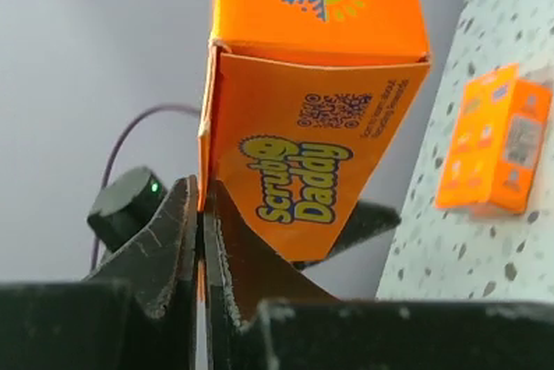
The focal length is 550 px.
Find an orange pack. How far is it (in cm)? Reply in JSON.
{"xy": [317, 62], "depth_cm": 10.4}
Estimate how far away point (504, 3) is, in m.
0.717
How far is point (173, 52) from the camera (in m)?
0.864
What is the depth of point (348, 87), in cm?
10.9
